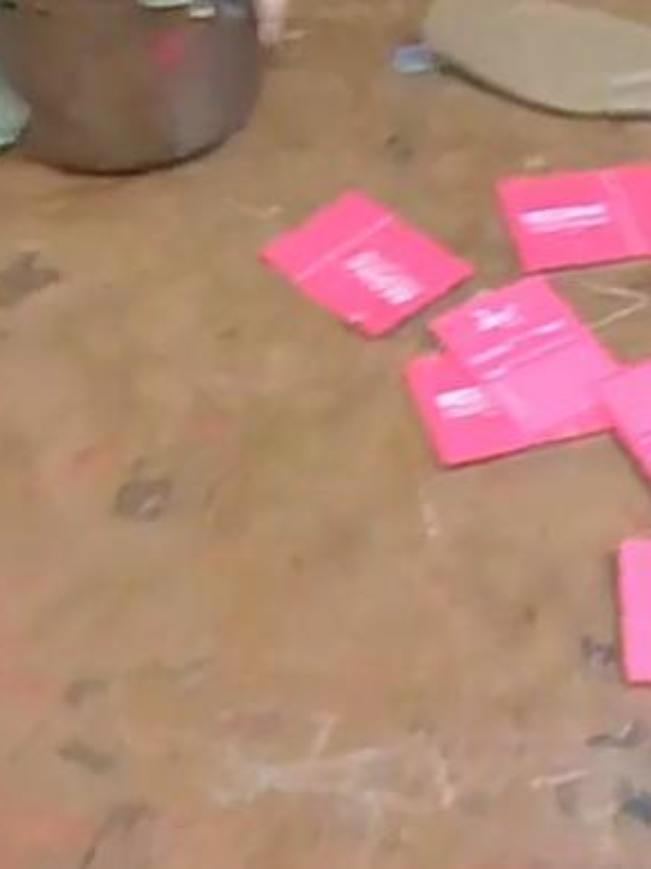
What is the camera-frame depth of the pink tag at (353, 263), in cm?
63.2
